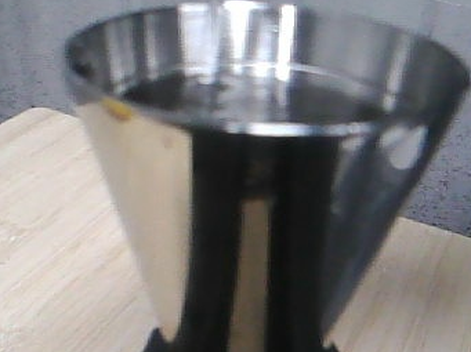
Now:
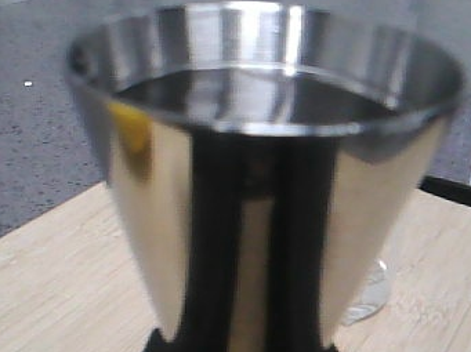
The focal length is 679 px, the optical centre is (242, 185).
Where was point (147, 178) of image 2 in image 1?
moved
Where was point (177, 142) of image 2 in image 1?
moved
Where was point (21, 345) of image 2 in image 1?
out of view
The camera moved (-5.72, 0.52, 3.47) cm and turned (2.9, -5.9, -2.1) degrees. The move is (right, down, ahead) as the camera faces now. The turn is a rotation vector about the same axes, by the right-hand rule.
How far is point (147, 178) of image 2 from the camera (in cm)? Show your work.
Same point in image 1: it moved, so can't triangulate
Depth by eye ≈ 7.0 cm
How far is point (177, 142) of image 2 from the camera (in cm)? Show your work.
Same point in image 1: it moved, so can't triangulate
Depth by eye ≈ 6.4 cm
